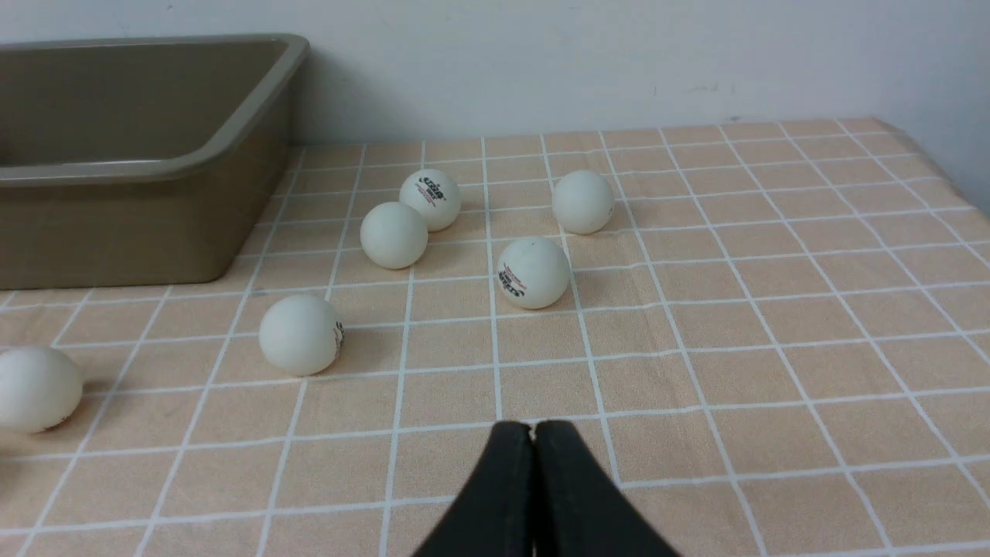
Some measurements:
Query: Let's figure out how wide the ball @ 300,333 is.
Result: I'd say 3.9 cm.
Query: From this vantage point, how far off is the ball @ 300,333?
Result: I'd estimate 33.2 cm.
